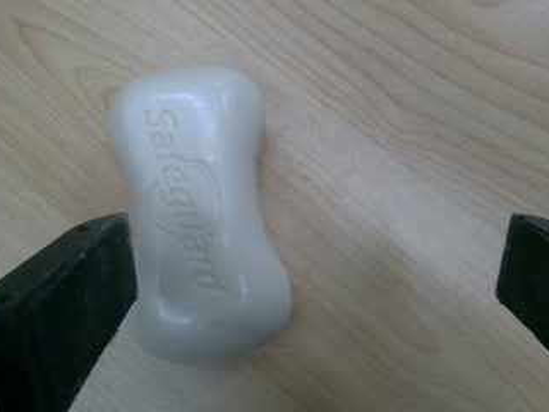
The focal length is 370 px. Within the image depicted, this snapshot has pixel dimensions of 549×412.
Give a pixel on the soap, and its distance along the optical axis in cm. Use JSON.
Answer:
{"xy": [199, 232], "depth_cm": 10.7}

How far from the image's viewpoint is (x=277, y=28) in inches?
5.75

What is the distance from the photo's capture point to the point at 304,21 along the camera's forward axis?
146 mm

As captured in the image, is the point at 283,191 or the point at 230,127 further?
the point at 283,191

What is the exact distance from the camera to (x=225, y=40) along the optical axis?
146 millimetres

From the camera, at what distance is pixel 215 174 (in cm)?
10.9

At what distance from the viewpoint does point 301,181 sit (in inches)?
5.44

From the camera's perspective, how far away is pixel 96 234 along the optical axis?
0.253ft

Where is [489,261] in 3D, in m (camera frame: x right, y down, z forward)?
(0.078, 0.020, 0.131)

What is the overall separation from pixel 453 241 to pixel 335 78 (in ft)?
0.247

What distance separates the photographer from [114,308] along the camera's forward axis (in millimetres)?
81

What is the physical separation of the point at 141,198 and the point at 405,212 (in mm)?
90

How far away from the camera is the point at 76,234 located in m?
0.078

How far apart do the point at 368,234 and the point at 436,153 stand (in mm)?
40

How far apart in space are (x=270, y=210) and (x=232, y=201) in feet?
0.098

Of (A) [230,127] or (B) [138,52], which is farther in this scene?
(B) [138,52]

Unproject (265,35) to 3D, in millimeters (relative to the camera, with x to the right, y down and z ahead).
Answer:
(-4, -67, 146)
